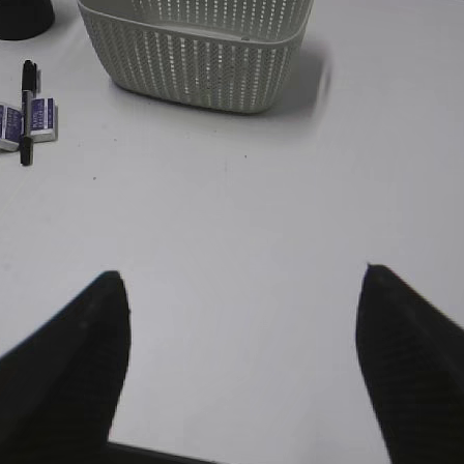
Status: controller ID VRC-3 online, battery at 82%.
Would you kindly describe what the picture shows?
A grey woven-look basket, a black pen-like item, small purple-and-white boxes and part of a dark round object sit on a pale surface, with two dark gripper fingers in the foreground.
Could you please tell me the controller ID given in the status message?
VRC-3
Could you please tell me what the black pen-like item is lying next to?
Small purple-and-white boxes
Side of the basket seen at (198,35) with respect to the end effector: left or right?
Left.
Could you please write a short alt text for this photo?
A pale tabletop with a few items near its far side, seen between two dark gripper fingers.
